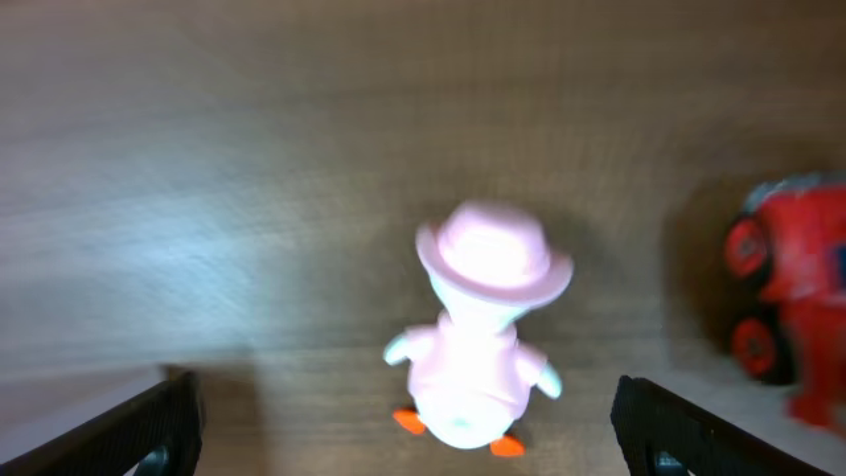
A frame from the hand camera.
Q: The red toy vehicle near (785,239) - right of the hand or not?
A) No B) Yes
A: B)
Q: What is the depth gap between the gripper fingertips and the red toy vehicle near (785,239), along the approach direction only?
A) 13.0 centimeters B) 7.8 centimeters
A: B)
